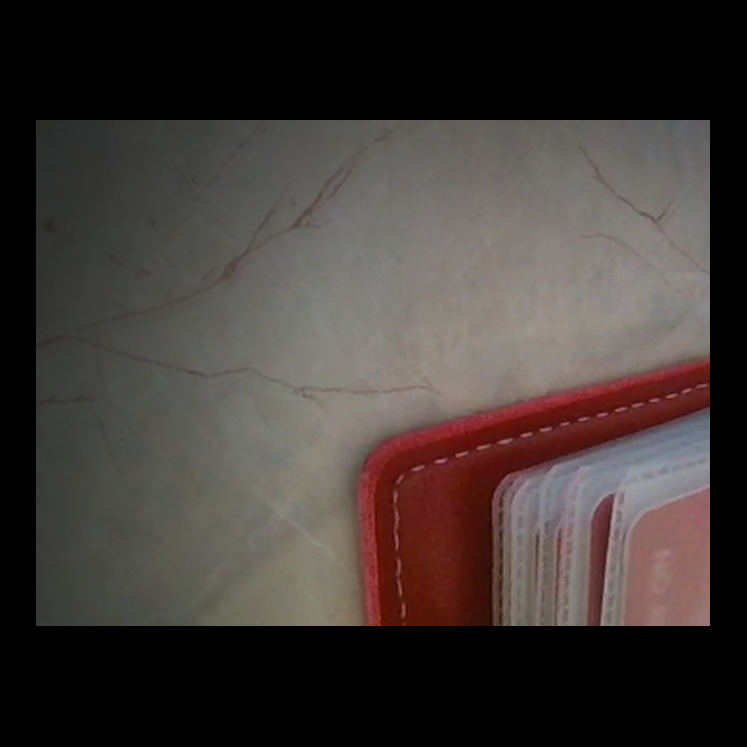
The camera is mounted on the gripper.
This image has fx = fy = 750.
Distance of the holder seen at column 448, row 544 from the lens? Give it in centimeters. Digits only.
8.4
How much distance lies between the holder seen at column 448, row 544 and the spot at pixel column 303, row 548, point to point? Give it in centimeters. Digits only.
1.6
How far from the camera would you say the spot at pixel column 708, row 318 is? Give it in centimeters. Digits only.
10.4
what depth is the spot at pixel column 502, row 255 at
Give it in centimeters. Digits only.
8.5
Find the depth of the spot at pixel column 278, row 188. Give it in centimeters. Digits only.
7.2
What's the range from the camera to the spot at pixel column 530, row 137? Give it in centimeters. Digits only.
8.4
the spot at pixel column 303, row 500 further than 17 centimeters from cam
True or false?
False
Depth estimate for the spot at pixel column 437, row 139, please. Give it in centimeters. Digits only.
7.8
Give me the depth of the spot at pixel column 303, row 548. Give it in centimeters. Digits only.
8.1
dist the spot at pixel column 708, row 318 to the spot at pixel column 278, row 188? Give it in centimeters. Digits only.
6.6
